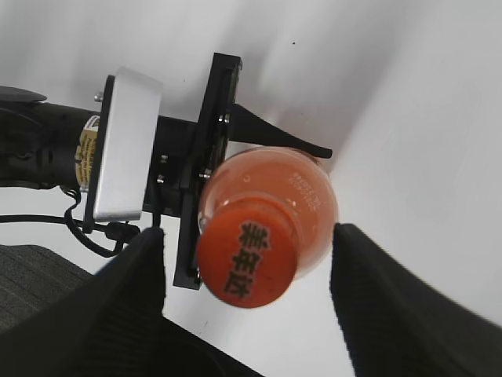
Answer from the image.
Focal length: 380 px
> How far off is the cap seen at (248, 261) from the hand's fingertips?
1.3 cm.
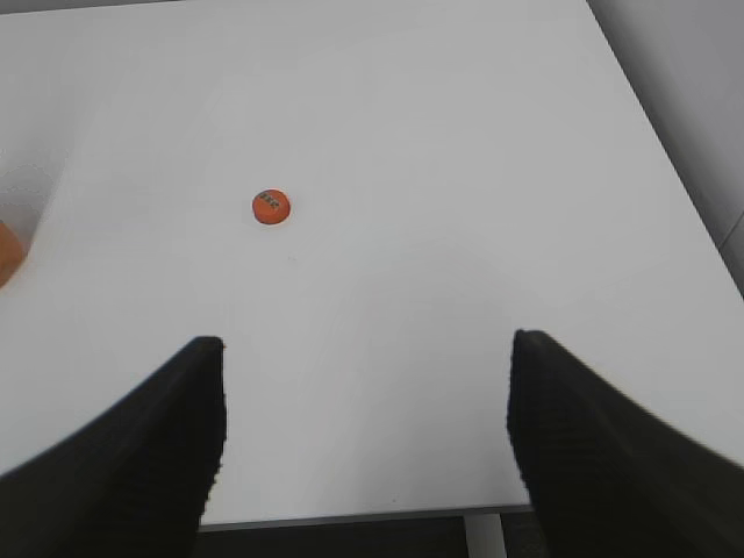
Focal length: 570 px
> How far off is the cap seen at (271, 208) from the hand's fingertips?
35.7 cm.
